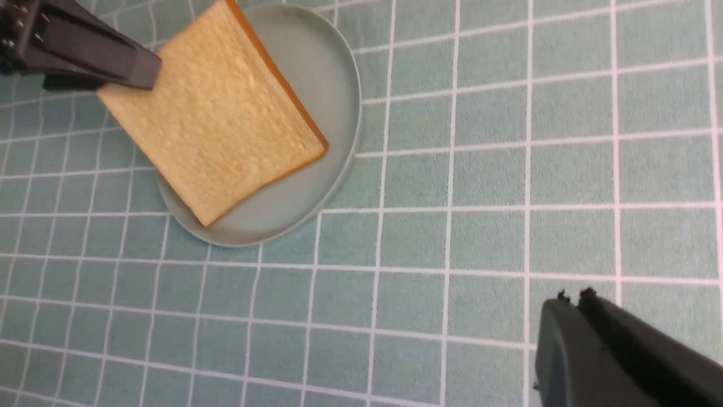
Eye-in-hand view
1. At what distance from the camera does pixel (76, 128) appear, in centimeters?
53.0 centimeters
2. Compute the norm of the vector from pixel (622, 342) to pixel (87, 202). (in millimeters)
533 millimeters
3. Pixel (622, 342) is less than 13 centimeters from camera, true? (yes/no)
yes
